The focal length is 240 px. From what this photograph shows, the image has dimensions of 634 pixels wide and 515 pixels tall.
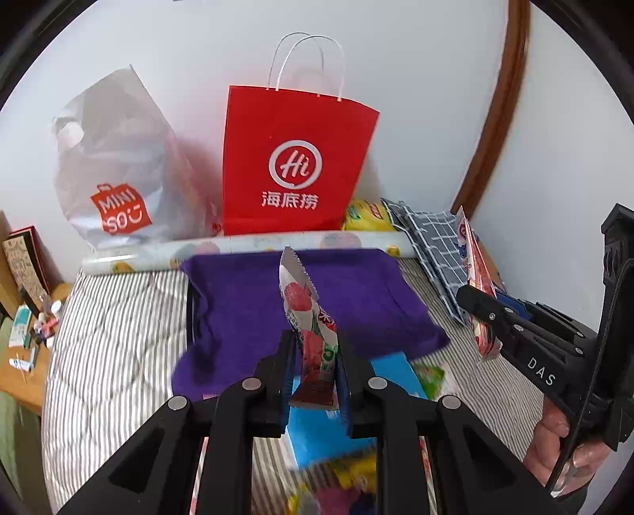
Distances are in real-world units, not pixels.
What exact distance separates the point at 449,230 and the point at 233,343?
55.7 centimetres

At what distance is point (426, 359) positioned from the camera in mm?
324

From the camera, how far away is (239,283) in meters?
0.350

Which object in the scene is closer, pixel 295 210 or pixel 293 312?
pixel 293 312

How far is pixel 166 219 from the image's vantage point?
313 mm

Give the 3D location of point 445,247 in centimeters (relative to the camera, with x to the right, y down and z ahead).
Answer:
(30.6, -6.6, 50.3)

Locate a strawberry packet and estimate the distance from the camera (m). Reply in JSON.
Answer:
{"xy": [313, 336], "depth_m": 0.099}

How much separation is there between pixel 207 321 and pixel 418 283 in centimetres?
38.8

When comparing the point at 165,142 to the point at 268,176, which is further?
the point at 268,176

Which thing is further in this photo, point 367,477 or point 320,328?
point 367,477

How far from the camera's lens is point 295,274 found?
0.110m

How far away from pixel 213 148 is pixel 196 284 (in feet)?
0.893

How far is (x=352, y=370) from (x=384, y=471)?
43 mm

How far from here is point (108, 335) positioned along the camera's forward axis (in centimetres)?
23.9

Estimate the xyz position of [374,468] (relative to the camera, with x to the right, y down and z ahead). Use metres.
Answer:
(0.054, 0.167, 0.158)

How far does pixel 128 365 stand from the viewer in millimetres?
223

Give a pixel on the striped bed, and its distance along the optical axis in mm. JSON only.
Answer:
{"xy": [115, 336], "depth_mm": 242}

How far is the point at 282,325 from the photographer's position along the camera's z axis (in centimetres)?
31.6

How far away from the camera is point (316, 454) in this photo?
0.164 m
